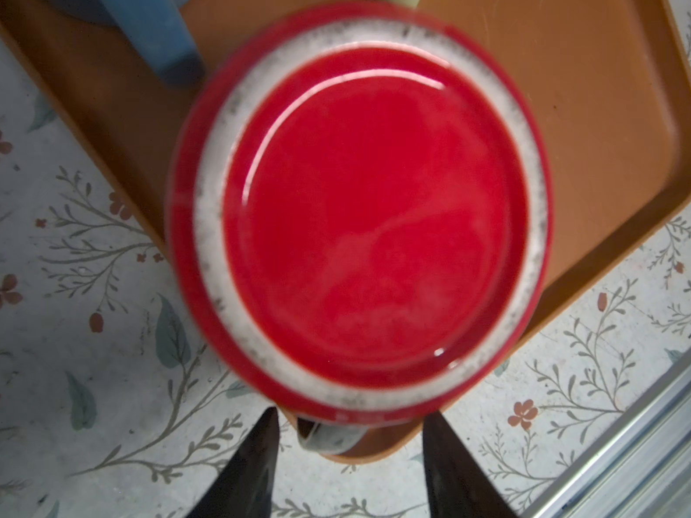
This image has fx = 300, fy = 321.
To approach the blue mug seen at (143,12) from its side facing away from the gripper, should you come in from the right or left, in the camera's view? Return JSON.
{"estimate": "left"}
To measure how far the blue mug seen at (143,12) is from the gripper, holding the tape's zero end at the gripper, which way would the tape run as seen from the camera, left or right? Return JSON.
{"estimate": "left"}
